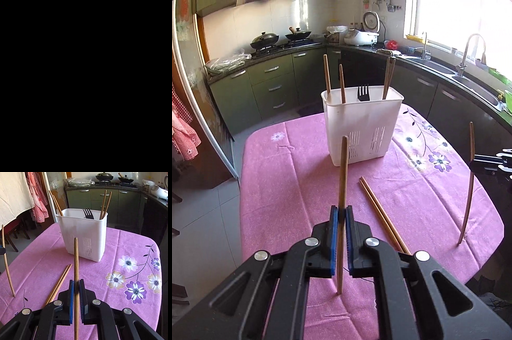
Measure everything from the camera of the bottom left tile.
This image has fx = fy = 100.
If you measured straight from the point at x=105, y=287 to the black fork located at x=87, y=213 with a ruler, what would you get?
Around 0.222 m, point to point.
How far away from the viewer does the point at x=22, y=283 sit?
It's 0.296 m away.
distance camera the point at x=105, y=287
0.274 m or so.
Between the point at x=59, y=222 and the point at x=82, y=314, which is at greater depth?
The point at x=59, y=222 is the farther one.
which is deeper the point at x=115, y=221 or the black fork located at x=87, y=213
The point at x=115, y=221, by depth.
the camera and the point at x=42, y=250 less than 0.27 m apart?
No.
